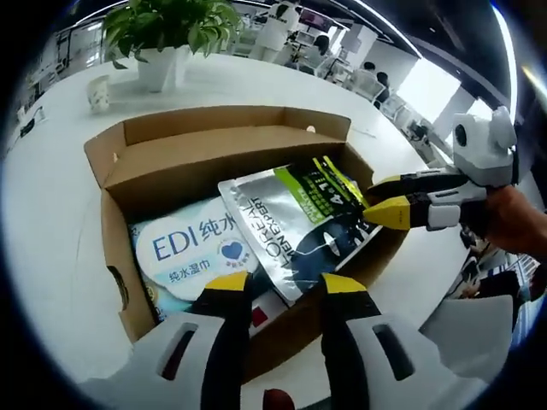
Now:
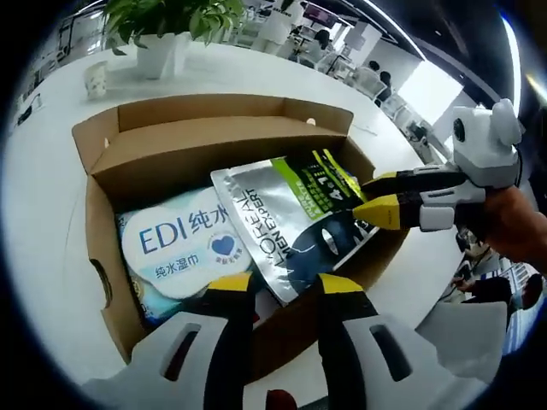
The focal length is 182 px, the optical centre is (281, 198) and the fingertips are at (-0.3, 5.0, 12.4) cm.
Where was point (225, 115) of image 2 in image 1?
[228, 127]
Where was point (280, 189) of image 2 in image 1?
[283, 196]
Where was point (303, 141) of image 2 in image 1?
[304, 149]
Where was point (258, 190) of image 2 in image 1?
[262, 199]
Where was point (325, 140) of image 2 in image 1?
[324, 147]
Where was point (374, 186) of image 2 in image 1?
[379, 189]
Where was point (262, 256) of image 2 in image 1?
[269, 259]
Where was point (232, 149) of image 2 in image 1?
[237, 160]
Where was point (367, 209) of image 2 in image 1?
[378, 210]
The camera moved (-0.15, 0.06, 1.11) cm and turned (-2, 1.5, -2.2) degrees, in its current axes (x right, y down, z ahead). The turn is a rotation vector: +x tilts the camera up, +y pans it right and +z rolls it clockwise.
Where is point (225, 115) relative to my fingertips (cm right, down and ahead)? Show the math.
Match in image 1: (228, 127)
Lens distortion: too large to triangulate
Depth: about 26.3 cm
Right of the camera: about -9.1 cm
Down from the camera: about -13.4 cm
Offset = (right, down, depth) - fingertips = (-9.1, -13.4, 26.3) - (-0.3, 5.0, 12.4) = (-8.8, -18.4, 13.9) cm
Between the fingers? no
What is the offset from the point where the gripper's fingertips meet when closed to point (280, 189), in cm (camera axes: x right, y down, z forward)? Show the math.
Match in image 1: (283, 196)
Lens distortion: small
Without the rotation = (283, 196) rotated by (2, -1.5, 2.2) degrees = (278, 190)
Parallax in x = 278 - 280 = -2 px, too small to triangulate
Depth: about 16.2 cm
Right of the camera = (x - centre x) * depth / focal length = (280 - 281) * 16.2 / 182 = -0.1 cm
Down from the camera = (y - centre y) * depth / focal length = (189 - 198) * 16.2 / 182 = -0.8 cm
Offset = (right, down, depth) - fingertips = (-0.1, -0.8, 16.2) - (-0.3, 5.0, 12.4) = (0.2, -5.8, 3.8) cm
Between the fingers? no
